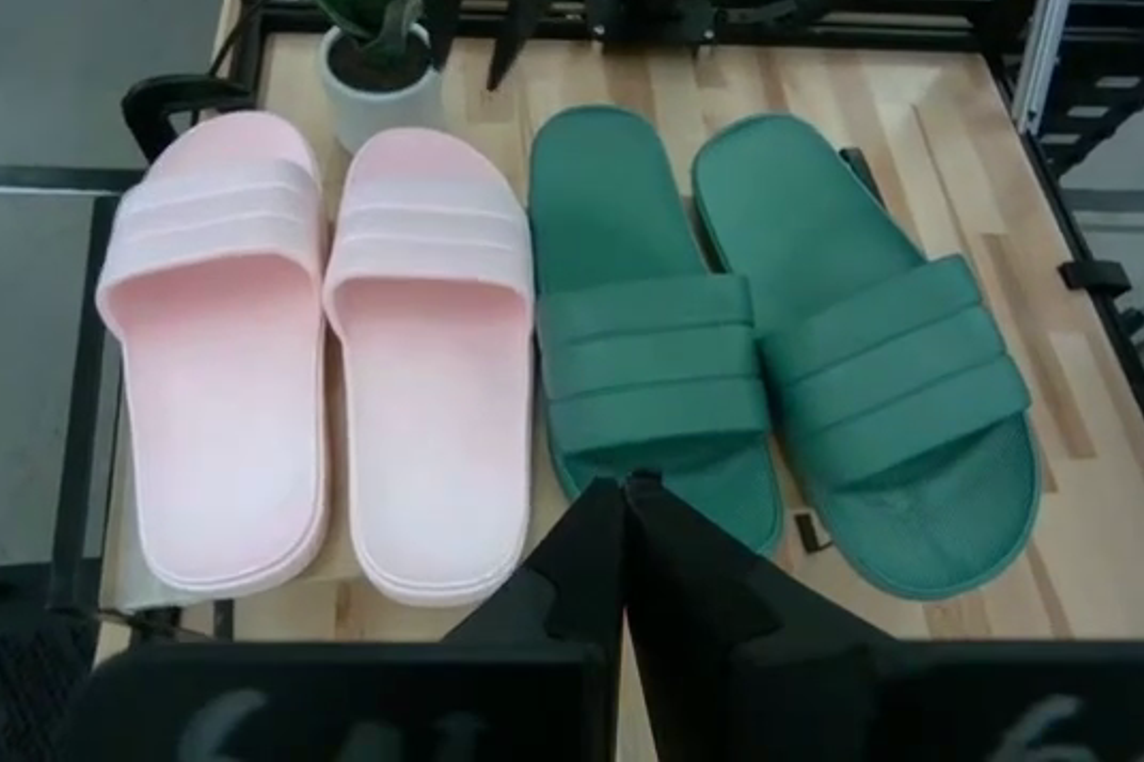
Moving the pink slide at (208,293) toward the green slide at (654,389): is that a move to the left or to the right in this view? right
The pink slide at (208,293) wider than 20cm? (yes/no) no
